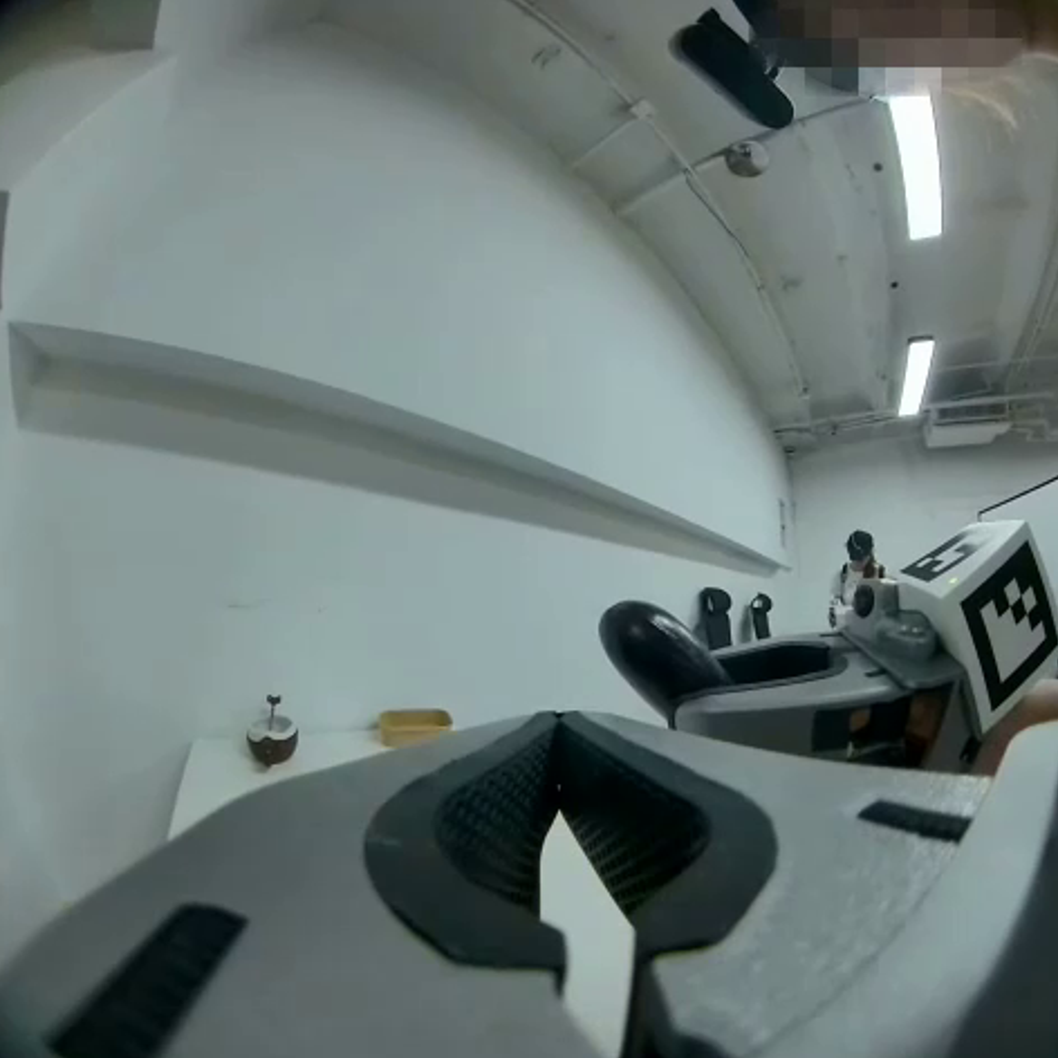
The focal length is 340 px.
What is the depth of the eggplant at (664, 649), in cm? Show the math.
Real span ≈ 3.8 cm
Opposite edges: (630, 682), (686, 630)
Span in the image = √((686 - 630)² + (682 - 630)²) = 76 px
Depth = focal length · real span / span in the image = 340 · 3.8 / 76 = 17.0 cm
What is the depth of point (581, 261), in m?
1.179
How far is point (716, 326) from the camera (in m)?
2.275
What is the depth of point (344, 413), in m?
0.689
